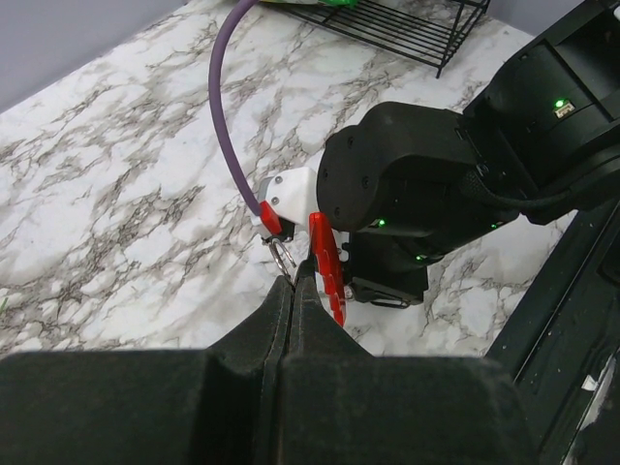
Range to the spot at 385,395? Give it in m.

0.032 metres

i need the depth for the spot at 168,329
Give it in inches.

15.8 inches

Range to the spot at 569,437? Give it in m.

0.347 metres

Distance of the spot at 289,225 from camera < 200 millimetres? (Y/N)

N

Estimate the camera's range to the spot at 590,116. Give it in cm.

16.8 centimetres

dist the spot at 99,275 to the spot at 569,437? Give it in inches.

20.0 inches

